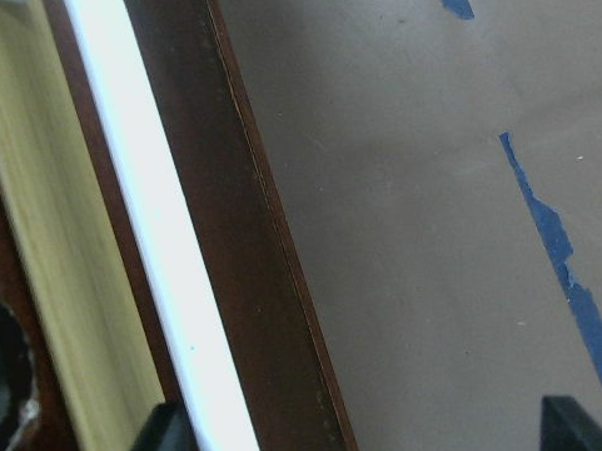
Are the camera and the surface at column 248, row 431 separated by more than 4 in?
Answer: yes
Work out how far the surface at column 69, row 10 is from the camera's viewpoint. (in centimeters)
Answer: I'd say 12.9 cm.
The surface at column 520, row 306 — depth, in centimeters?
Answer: About 25.8 cm.
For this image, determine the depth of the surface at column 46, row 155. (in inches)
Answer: I'd estimate 5.7 in.
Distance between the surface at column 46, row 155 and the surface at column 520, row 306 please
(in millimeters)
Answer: About 203 mm.
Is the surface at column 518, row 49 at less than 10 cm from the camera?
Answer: no
